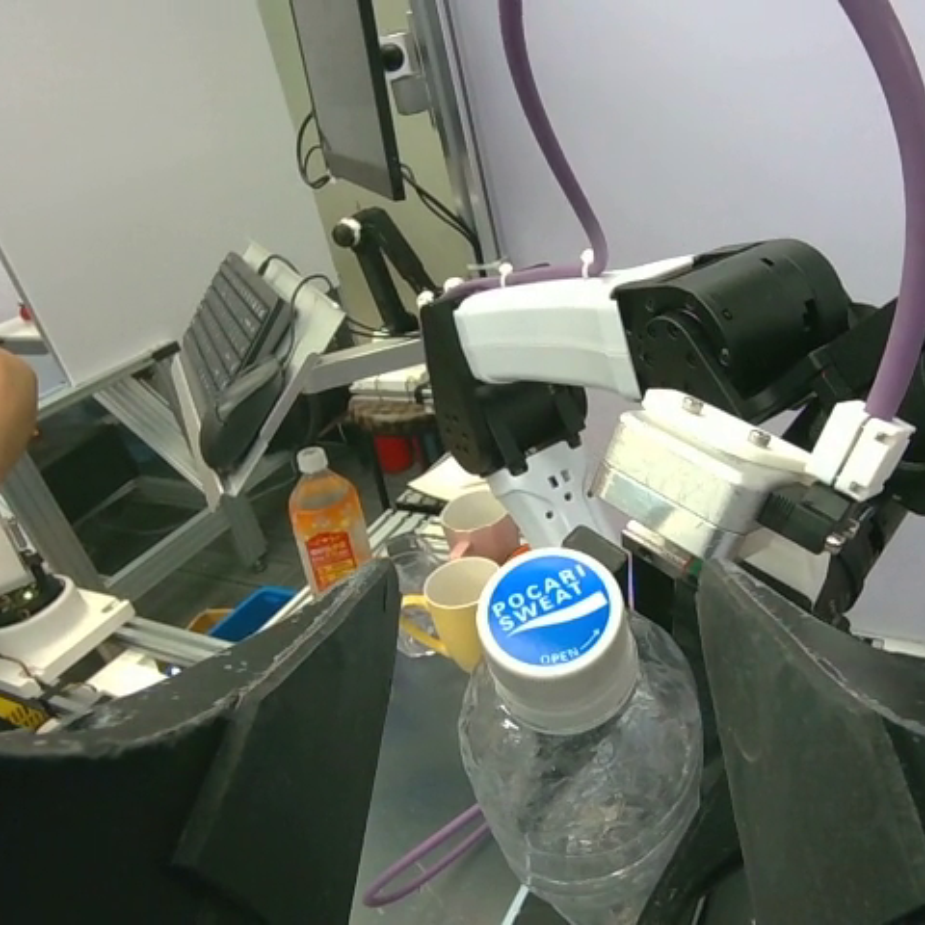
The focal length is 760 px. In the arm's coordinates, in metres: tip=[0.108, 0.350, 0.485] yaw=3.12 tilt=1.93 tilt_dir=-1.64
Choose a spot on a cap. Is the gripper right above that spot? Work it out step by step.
Cap: at (548, 613)
Going straight down, the gripper lands at: (542, 571)
Offset right in the image ≈ 0.001 m
Offset up in the image ≈ -0.008 m
Image right, in the arm's axes = (cos(yaw), sin(yaw)) = (cos(3.12), sin(3.12)) = (-1.000, 0.022)
Image up, in the arm's axes = (-sin(yaw), cos(yaw)) = (-0.022, -1.000)
Move = offset right × image right + offset up × image up = 0.001 × (-1.000, 0.022) + (-0.008) × (-0.022, -1.000) = (-0.001, 0.008) m
Goal = tip + move = (0.108, 0.350) + (-0.001, 0.008) = (0.107, 0.358) m
Length of the move = √((-0.001)² + 0.008²) = 0.008 m
Lined up (within 0.02 m)? 0.008 < 0.02, so yes
